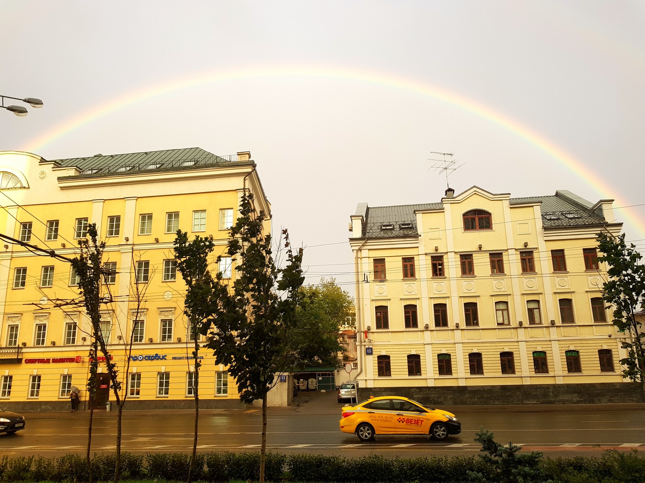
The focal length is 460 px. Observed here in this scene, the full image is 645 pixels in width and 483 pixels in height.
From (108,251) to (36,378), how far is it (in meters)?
10.9

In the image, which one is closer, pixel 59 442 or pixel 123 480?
pixel 123 480

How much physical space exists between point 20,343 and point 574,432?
125 feet

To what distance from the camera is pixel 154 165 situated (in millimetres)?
39844

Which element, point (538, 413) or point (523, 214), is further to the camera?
point (523, 214)

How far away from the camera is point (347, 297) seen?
63250mm

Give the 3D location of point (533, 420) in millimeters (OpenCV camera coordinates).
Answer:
(10648, 9004, 22953)

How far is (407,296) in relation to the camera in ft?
114

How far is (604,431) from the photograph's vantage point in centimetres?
1812

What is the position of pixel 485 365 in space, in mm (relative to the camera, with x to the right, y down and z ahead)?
(11762, 8970, 32875)

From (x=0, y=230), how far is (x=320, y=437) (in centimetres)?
3488

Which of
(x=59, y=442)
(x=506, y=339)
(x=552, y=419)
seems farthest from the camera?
(x=506, y=339)

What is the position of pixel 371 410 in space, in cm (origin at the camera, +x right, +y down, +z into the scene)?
(190, 658, 1770)

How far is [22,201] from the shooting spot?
38.3 metres

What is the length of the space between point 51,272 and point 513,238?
36860mm

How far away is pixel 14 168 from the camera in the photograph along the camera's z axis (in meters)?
38.7

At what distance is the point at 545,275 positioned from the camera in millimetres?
33938

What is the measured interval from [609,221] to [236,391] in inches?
1189

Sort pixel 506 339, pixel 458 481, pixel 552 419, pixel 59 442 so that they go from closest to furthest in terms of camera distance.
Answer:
pixel 458 481
pixel 59 442
pixel 552 419
pixel 506 339

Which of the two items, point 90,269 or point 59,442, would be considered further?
point 59,442

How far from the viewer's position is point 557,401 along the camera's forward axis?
31.4 metres

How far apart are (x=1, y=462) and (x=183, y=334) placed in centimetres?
2168

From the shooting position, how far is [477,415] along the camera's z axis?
25.8 m
